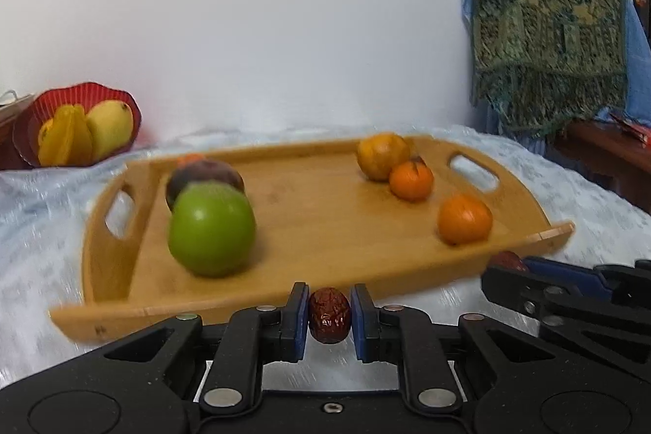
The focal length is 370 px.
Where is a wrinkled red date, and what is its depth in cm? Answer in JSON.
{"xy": [329, 315], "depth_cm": 12.7}
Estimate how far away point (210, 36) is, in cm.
59.8
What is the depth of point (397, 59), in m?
0.727
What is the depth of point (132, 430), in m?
0.045
